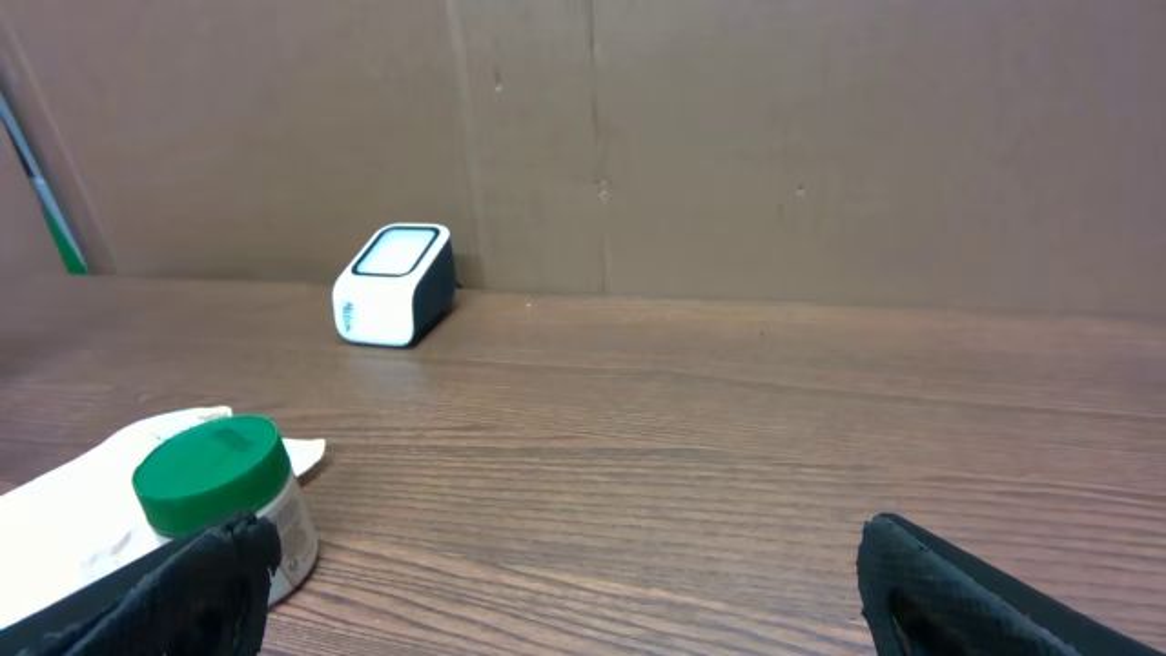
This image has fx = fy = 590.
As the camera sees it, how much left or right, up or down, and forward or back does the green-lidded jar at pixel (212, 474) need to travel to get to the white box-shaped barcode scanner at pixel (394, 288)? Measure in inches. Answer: right by 0.1 inches, up by 4.1 inches, forward by 10.8 inches
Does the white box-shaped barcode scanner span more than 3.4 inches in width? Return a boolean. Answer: true
